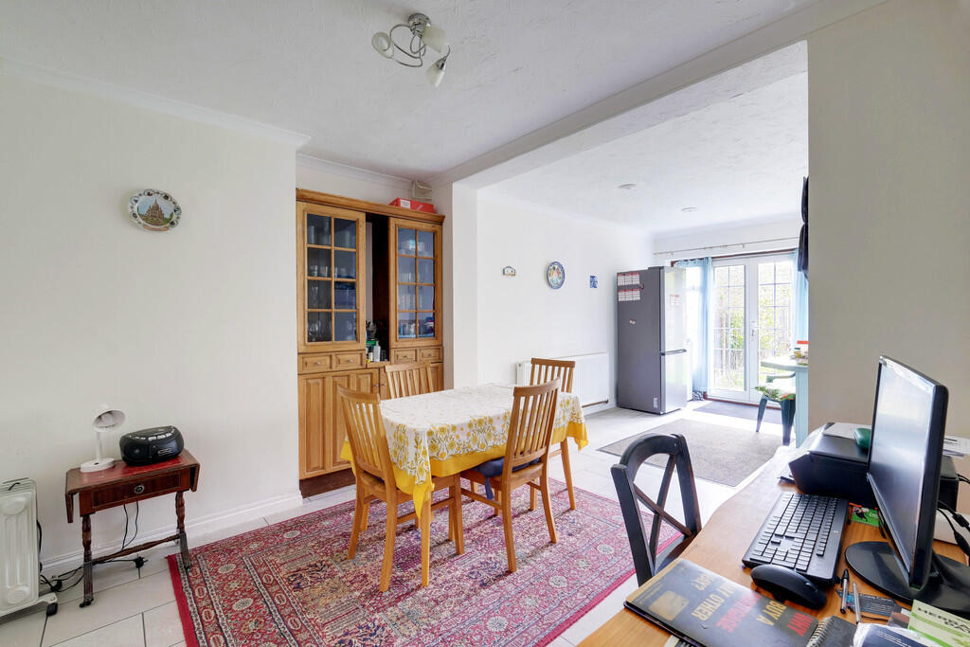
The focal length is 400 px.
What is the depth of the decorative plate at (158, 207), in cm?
217.1
